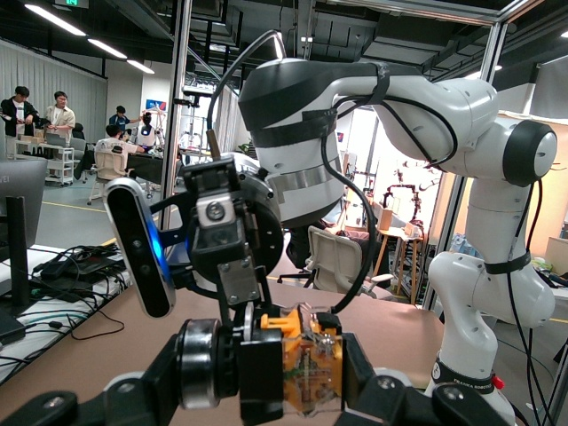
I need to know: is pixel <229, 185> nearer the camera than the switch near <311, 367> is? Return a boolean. False
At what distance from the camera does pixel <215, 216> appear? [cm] Estimated at 20.2 cm.
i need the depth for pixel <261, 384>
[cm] Approximately 13.0 cm.
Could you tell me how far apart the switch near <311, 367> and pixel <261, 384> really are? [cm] 2.0 cm or so.
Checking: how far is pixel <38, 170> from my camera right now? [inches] 45.7 in from the camera.
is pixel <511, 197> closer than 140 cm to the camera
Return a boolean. True
